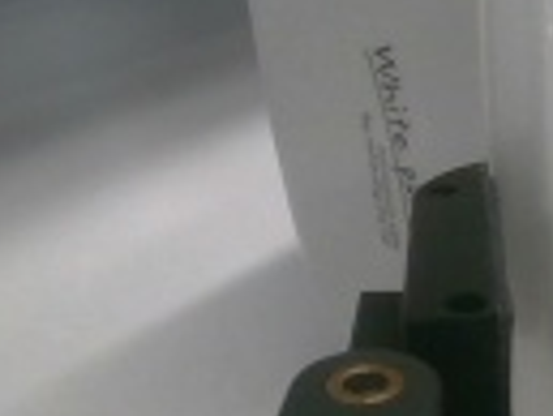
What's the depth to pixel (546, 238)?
Depth: 10.9 cm.
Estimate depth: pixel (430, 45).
It's 12.5 cm away.
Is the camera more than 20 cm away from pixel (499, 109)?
nope
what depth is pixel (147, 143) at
Approximately 21.3 cm.
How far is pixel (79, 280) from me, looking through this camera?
About 19.1 cm from the camera.
